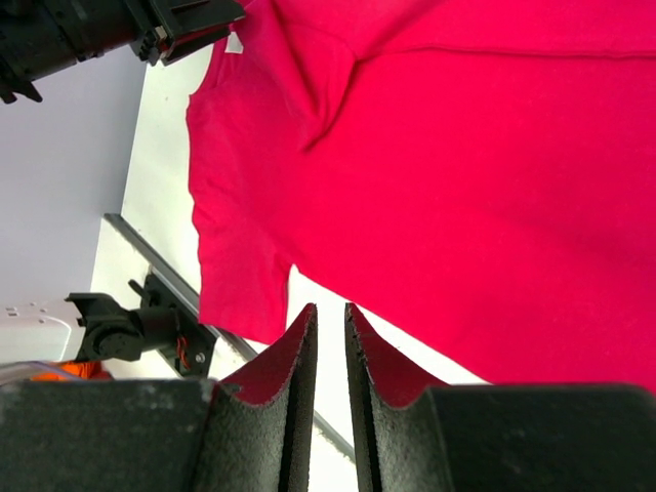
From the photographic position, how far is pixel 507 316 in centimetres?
31.4

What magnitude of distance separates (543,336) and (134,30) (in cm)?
41.3

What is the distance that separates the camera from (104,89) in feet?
2.140

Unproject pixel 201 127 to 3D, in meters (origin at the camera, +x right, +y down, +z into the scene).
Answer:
(-0.184, -0.171, 0.549)

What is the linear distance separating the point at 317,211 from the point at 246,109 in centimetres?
17.1

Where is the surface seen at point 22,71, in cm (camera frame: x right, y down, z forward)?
(-23.7, -13.6, 30.0)

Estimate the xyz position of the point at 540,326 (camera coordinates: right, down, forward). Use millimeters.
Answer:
(153, 55, 299)

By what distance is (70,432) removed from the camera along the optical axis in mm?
31

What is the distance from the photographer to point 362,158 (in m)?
0.387

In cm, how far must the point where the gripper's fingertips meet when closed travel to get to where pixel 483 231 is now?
21.1

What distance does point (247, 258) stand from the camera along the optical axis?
19.72 inches

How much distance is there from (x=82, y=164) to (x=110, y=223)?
11.0 centimetres

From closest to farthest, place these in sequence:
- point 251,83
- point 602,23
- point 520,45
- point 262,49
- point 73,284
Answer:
1. point 602,23
2. point 520,45
3. point 262,49
4. point 251,83
5. point 73,284

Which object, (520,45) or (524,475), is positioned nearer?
(524,475)

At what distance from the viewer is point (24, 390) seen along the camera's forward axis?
1.31 inches

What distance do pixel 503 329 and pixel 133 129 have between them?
69.6cm

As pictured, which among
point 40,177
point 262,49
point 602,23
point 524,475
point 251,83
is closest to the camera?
point 524,475

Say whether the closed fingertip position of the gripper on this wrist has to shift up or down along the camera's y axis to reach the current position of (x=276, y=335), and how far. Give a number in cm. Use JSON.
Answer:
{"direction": "down", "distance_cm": 8.0}

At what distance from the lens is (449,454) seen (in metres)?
0.032

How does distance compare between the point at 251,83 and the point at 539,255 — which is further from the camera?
the point at 251,83

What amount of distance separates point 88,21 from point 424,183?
0.300 metres

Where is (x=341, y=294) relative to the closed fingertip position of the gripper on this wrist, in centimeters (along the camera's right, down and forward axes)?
(0.7, 2.5, 26.2)

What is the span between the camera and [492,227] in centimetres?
31.7

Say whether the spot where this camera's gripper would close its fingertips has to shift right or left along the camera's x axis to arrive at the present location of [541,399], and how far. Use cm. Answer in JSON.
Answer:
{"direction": "right", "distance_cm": 1.8}

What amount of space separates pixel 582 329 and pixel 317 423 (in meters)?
0.286

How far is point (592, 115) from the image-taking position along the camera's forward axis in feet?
0.884

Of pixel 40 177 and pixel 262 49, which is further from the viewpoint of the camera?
pixel 40 177
